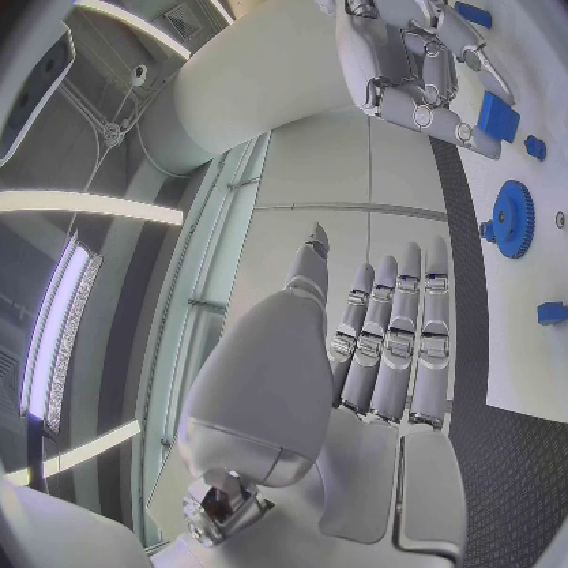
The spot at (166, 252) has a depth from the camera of 168.4 centimeters.
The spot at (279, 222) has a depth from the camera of 150.1 centimeters.
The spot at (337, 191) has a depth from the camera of 130.3 centimeters.
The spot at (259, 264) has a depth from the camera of 148.1 centimeters.
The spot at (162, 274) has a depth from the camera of 160.2 centimeters.
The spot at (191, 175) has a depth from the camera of 198.1 centimeters.
